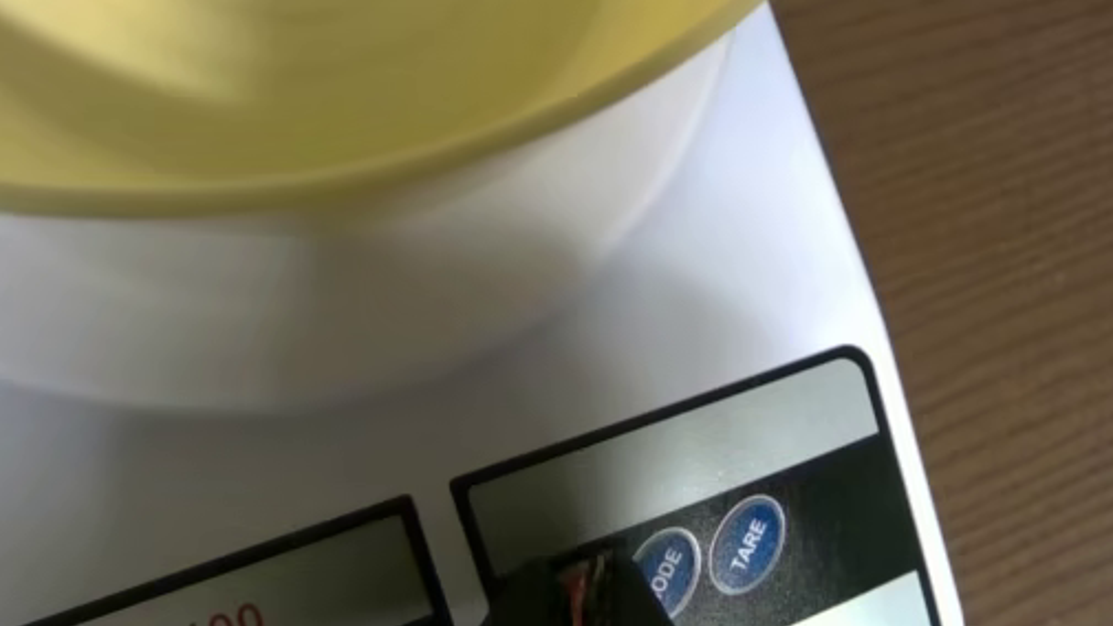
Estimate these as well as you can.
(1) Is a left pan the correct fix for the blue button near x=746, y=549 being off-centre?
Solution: No
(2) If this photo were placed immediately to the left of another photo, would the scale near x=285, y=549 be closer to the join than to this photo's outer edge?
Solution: No
